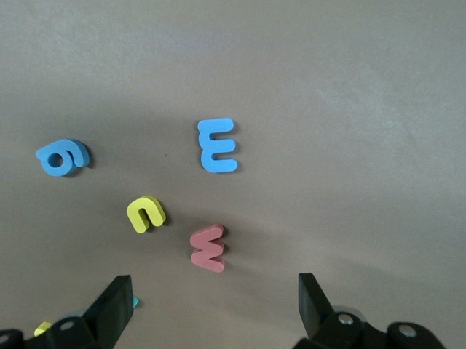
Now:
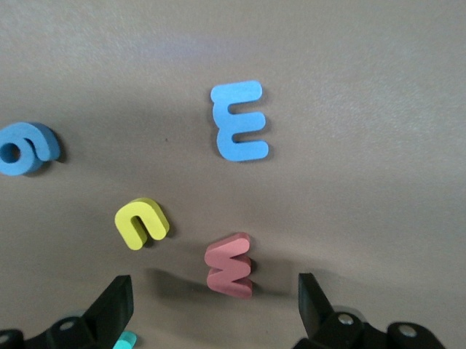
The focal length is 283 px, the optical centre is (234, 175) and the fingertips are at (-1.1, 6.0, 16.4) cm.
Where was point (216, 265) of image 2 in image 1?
[197, 246]
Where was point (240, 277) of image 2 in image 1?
[215, 255]
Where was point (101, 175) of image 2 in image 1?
[118, 178]
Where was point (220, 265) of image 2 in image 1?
[201, 246]
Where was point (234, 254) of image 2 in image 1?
[211, 238]
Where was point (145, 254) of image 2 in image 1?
[147, 236]
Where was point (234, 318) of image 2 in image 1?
[212, 287]
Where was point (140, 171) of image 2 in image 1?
[146, 177]
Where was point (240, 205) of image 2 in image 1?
[217, 203]
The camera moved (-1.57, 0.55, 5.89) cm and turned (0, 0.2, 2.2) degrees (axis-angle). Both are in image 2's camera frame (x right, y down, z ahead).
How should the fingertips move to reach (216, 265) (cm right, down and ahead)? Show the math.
Same point in image 1: (197, 246)
Lens distortion: small
Corrected for the turn = (197, 246) rotated by (0, -0.2, -2.2) degrees = (199, 247)
Shift in y = 247 - 265 = -18 px
Pixels from centre = 247 - 175 = 72 px
Depth = (focal length * move down - pixels from centre * move ahead) / shift = (283 * 0.55 - 72 * 5.89) / (-18) = (155.65 - 424.08) / (-18) = -268.43 / (-18) = 14.9 cm
Right of the camera = (x - centre x) * depth / focal length = (216 - 234) * 14.9 / 283 = -0.9 cm
Down from the camera = (y - centre y) * depth / focal length = (265 - 175) * 14.9 / 283 = 4.7 cm
Offset = (right, down, depth) - fingertips = (-0.9, 4.7, 14.9) - (-1.1, 6.0, 16.4) = (0.2, -1.3, -1.5) cm
Between the fingers? maybe
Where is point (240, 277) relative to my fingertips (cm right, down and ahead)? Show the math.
Same point in image 1: (215, 255)
Lens distortion: small
Corrected for the turn = (215, 255) rotated by (0, -0.2, -2.2) degrees = (217, 256)
Shift in x = 217 - 240 = -23 px
Pixels from centre = 217 - 234 = -17 px
Depth = (focal length * move right - pixels from centre * move ahead) / shift = (283 * (-1.57) - (-17) * 5.89) / (-23) = (-444.31 - (-100.13)) / (-23) = -344.18 / (-23) = 15.0 cm
Right of the camera = (x - centre x) * depth / focal length = (240 - 234) * 15.0 / 283 = 0.3 cm
Down from the camera = (y - centre y) * depth / focal length = (277 - 175) * 15.0 / 283 = 5.4 cm
Offset = (right, down, depth) - fingertips = (0.3, 5.4, 15.0) - (-1.1, 6.0, 16.4) = (1.4, -0.6, -1.4) cm
Between the fingers? yes
